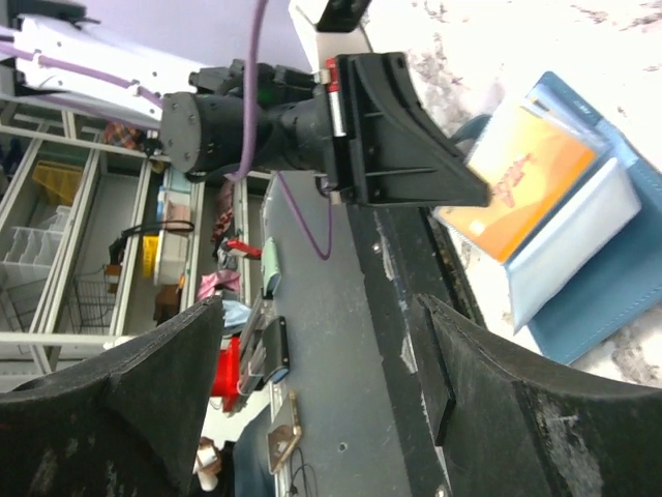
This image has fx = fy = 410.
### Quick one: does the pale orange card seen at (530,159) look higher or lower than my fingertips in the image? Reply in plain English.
In the image, the pale orange card seen at (530,159) appears higher than the fingertips.

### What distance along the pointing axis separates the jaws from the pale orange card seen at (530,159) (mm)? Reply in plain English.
The pale orange card seen at (530,159) lies ahead of the gripper tips, along the gripper axis, by 104 millimetres.

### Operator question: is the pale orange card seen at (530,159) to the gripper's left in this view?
no

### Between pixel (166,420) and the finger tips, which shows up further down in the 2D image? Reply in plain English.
Pixel (166,420) is further down in the 2D image.

